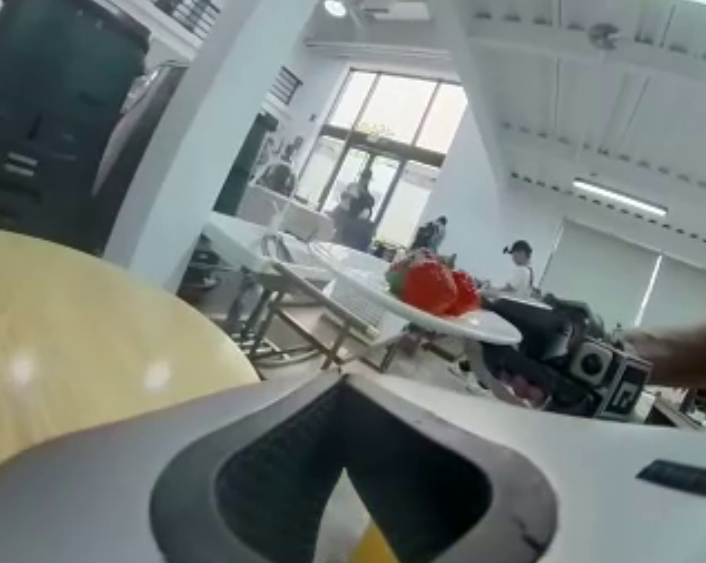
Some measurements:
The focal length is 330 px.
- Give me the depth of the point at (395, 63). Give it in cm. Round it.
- The camera is 517 centimetres from the point at (395, 63).
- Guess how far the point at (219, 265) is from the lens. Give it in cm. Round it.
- 166 centimetres from the camera.
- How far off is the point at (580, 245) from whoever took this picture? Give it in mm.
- Somewhere near 4812 millimetres.
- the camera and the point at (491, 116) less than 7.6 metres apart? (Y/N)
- Y
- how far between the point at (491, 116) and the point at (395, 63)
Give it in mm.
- approx 2994 millimetres
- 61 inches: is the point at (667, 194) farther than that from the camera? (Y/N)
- Y
